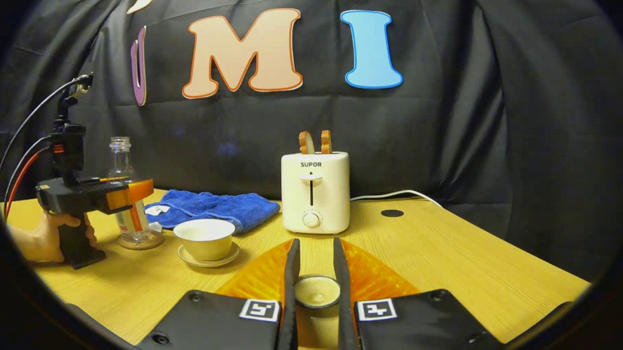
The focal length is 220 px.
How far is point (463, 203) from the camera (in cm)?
57.7
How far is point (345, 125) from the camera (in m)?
0.601
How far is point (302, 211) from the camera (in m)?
0.380
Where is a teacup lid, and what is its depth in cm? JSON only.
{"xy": [316, 291], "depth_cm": 9.8}
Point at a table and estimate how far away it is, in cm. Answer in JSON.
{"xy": [464, 268], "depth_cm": 20.6}
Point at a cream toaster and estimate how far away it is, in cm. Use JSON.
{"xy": [315, 192], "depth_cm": 37.6}
